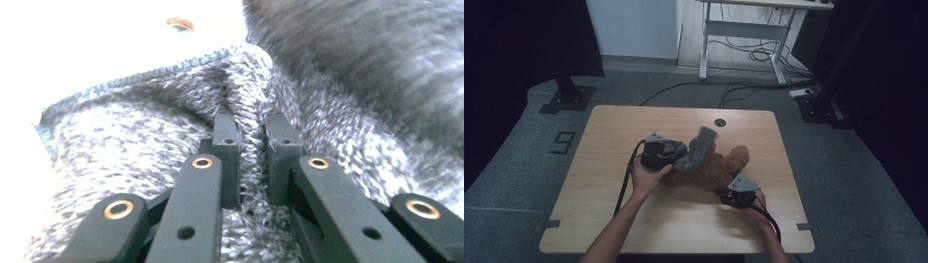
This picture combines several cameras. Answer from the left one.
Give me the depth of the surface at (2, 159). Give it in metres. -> That's 0.191 metres.
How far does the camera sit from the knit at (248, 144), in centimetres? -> Close to 10.1 centimetres.
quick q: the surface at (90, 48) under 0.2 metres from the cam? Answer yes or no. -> No.
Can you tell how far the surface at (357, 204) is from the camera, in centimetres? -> It's 5.8 centimetres away.
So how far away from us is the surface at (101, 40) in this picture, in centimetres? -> About 30.7 centimetres from the camera.
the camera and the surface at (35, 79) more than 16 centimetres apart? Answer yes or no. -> Yes.
